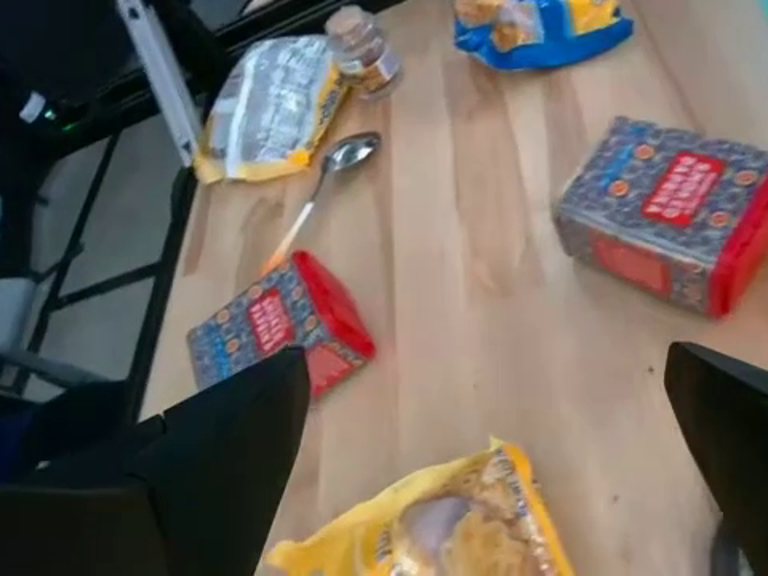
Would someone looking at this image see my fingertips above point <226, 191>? No
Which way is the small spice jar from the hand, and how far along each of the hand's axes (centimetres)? Left: 7.4 centimeters, then up: 7.9 centimeters, then forward: 32.1 centimeters
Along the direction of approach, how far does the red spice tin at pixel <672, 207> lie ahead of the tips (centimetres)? 11.8 centimeters
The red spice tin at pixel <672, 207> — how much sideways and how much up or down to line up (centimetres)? Right: 8.2 centimeters, then up: 1.0 centimeters
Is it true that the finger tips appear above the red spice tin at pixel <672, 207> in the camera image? No
